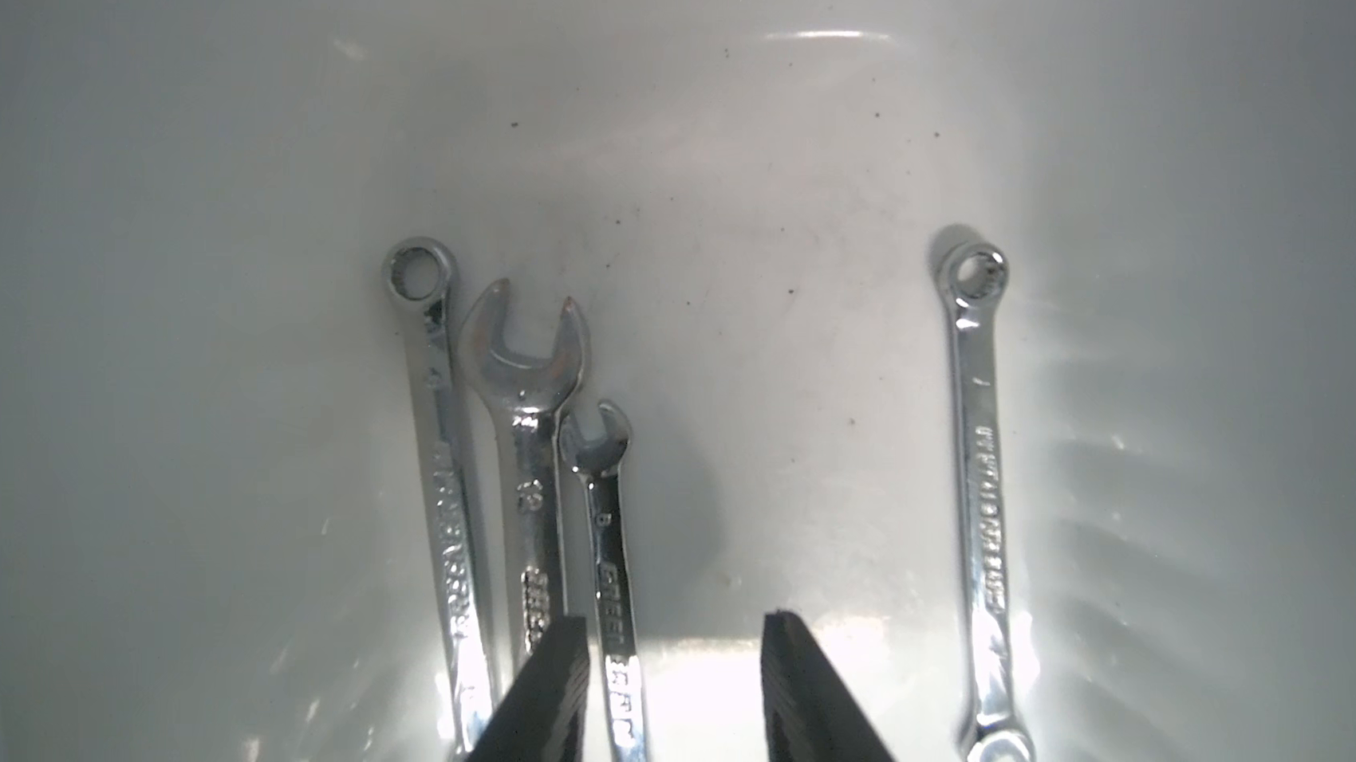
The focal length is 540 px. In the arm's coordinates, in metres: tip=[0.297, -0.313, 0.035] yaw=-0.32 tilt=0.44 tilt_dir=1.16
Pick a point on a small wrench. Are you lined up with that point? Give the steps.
Small wrench: at (592, 457)
Spot straight below the gripper: (670, 565)
Error right in the picture ≈ -0.016 m
Error up in the picture ≈ 0.022 m
Picture right, in the arm's axes = (cos(yaw), sin(yaw)) = (cos(-0.32), sin(-0.32)) = (0.949, -0.315)
Picture up, in the arm's axes = (-sin(yaw), cos(yaw)) = (0.315, 0.949)
Move = error right × picture right + error up × picture up = -0.016 × (0.949, -0.315) + 0.022 × (0.315, 0.949) = (-0.008, 0.026) m
Goal = tip + move = (0.297, -0.313) + (-0.008, 0.026) = (0.289, -0.287) m
Distance to move = √((-0.008)² + 0.026²) = 0.027 m
Lined up (within 0.02 m)? 0.027 ≥ 0.02, so no
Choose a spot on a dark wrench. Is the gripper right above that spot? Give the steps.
Dark wrench: at (523, 388)
Spot straight below the gripper: (670, 565)
Error right in the picture ≈ -0.030 m
Error up in the picture ≈ 0.036 m
Picture right, in the arm's axes = (cos(yaw), sin(yaw)) = (cos(-0.32), sin(-0.32)) = (0.949, -0.315)
Picture up, in the arm's axes = (-sin(yaw), cos(yaw)) = (0.315, 0.949)
Move = error right × picture right + error up × picture up = -0.030 × (0.949, -0.315) + 0.036 × (0.315, 0.949) = (-0.017, 0.044) m
Goal = tip + move = (0.297, -0.313) + (-0.017, 0.044) = (0.280, -0.269) m
Distance to move = √((-0.017)² + 0.044²) = 0.047 m
Lined up (within 0.02 m)? 0.047 ≥ 0.02, so no
